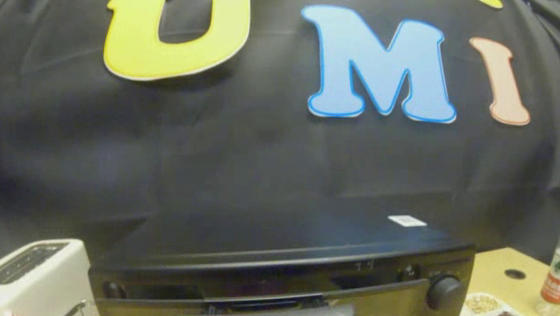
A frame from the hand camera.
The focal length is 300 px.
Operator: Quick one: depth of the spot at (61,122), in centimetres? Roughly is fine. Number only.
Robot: 48
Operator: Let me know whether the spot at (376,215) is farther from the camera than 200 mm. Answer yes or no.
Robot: yes
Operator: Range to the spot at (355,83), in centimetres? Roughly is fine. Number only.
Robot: 58
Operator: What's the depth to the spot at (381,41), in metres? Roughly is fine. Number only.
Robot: 0.60
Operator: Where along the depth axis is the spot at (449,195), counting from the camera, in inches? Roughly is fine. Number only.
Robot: 23
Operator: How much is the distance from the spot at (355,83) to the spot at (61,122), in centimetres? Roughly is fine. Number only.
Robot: 61
